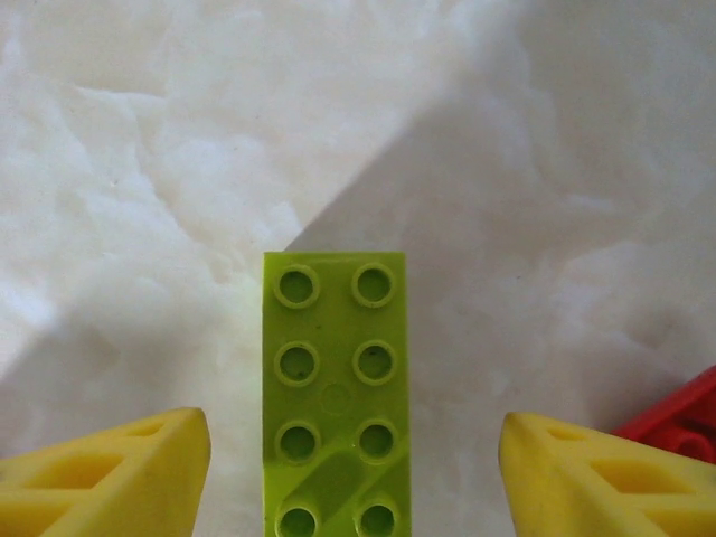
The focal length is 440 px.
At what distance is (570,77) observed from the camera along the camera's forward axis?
4.86 inches

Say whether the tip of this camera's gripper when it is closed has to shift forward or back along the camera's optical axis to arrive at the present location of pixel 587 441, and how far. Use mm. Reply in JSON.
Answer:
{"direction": "back", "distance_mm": 18}

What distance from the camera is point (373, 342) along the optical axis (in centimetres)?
8.4

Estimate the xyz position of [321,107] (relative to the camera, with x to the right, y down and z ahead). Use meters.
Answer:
(-0.008, -0.044, 0.119)

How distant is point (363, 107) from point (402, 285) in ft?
0.19

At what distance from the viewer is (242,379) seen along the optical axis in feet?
0.37

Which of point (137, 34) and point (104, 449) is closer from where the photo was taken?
point (104, 449)

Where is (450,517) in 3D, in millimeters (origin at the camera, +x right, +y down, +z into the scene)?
(26, 63, 112)

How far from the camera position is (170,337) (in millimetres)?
112

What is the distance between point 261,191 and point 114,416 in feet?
0.22

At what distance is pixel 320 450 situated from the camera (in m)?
0.08

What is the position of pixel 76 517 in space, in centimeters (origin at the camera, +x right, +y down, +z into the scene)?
(-3.4, 3.1, 5.4)

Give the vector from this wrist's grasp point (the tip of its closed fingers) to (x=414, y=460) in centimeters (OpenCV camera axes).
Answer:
(1.6, 1.4, 1.9)

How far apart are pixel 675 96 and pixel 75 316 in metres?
0.17

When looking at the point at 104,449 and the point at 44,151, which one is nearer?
the point at 104,449

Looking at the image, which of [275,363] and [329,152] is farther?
[329,152]

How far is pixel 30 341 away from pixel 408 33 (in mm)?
129

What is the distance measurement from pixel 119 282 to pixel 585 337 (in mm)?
124

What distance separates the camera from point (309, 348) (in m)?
0.08

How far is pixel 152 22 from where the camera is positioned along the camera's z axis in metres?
0.12

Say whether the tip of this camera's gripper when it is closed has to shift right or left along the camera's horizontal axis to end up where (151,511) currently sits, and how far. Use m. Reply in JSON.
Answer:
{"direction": "left", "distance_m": 0.032}

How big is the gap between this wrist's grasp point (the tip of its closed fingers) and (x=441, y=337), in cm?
3.6

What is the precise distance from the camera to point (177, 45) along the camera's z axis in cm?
11.8

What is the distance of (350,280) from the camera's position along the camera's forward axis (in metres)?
0.09
